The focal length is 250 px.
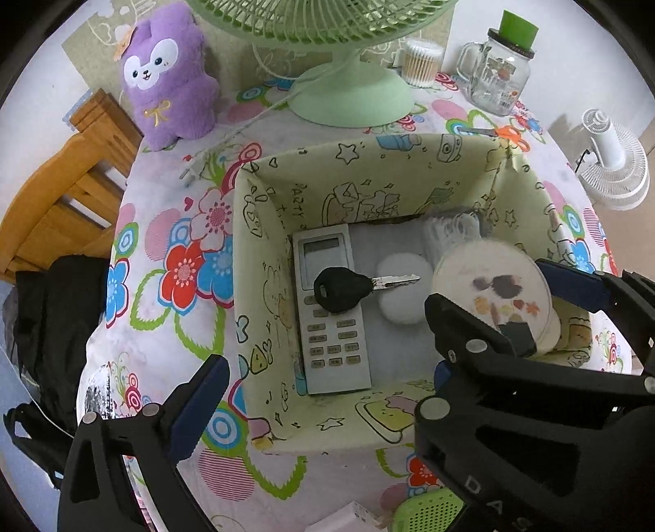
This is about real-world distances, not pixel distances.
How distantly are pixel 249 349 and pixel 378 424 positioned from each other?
6.5cm

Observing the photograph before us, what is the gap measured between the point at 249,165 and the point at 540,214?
0.612 feet

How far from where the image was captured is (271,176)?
0.439 ft

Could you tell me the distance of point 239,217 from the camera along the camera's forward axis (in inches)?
4.62

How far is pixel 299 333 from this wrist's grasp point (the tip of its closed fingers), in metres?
0.049

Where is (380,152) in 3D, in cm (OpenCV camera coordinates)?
(2.9, -7.7, 12.8)

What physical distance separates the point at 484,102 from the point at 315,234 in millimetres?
345

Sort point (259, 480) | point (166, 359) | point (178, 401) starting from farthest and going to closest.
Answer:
point (166, 359) → point (259, 480) → point (178, 401)

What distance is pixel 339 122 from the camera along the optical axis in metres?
0.251

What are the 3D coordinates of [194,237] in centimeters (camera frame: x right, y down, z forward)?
(-13.8, -4.9, 22.7)

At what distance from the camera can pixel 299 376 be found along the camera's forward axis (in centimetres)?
15.0

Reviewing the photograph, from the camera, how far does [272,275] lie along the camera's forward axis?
0.138m

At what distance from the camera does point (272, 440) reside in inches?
3.62

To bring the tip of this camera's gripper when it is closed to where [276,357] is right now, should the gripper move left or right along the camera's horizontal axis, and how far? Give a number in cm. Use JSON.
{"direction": "left", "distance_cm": 2.6}

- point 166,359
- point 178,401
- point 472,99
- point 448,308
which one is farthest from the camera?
point 472,99

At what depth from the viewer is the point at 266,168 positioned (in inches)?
5.07

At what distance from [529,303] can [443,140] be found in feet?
0.349

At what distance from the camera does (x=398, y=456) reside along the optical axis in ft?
0.540

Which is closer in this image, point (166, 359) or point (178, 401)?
point (178, 401)

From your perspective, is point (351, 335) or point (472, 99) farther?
point (472, 99)

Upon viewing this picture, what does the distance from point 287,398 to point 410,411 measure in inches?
2.51

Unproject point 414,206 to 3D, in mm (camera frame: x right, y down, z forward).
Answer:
(65, -62, 180)

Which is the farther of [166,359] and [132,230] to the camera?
[132,230]

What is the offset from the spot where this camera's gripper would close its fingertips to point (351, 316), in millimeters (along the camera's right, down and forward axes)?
(15, -14, 38)

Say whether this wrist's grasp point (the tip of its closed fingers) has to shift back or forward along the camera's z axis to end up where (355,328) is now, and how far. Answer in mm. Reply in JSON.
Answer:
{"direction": "forward", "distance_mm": 36}

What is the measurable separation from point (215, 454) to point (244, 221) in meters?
0.201

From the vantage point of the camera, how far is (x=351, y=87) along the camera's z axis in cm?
24.4
